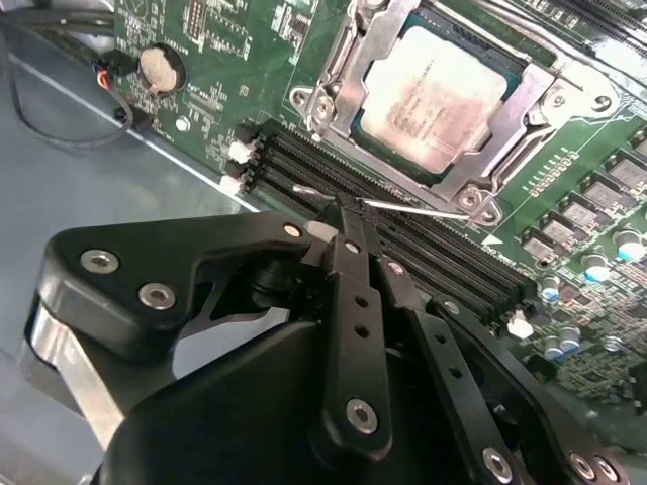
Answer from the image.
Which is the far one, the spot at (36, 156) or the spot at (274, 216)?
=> the spot at (36, 156)
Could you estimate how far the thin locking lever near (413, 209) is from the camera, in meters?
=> roughly 0.178 m
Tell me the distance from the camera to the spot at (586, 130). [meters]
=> roughly 0.136 m
